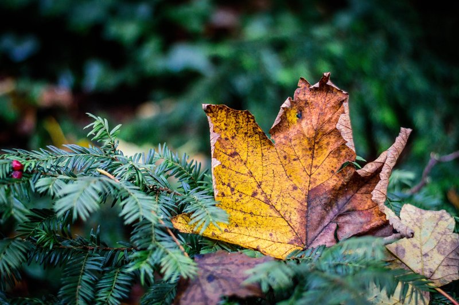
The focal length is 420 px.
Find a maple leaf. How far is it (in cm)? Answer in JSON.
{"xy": [296, 175], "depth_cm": 27.2}
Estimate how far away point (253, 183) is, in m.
0.267
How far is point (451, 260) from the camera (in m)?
0.248
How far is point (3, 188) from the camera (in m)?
0.226
